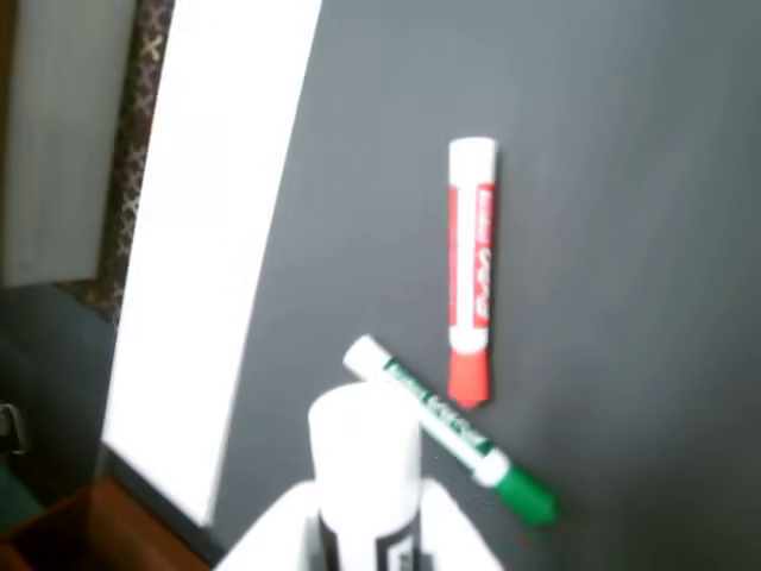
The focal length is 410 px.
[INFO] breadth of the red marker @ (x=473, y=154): 0.7 inches
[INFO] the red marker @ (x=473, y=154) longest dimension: 5.1 inches
